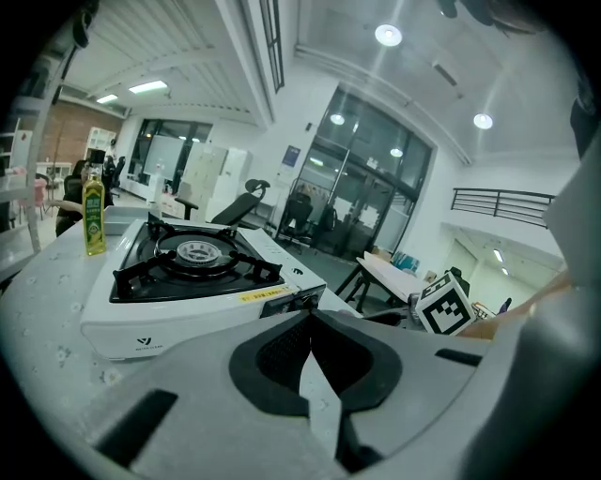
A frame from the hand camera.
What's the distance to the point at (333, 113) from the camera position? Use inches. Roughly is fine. The camera is separated from the point at (333, 113) by 116 in.
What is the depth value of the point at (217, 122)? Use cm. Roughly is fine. From the viewpoint of this photo, the point at (217, 122) is 248 cm away.
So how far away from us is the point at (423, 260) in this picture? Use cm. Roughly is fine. Looking through the camera, the point at (423, 260) is about 377 cm away.
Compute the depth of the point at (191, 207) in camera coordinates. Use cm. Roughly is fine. From where the picture was taken, the point at (191, 207) is about 110 cm away.
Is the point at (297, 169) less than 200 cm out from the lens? No.
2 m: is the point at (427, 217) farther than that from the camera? Yes.
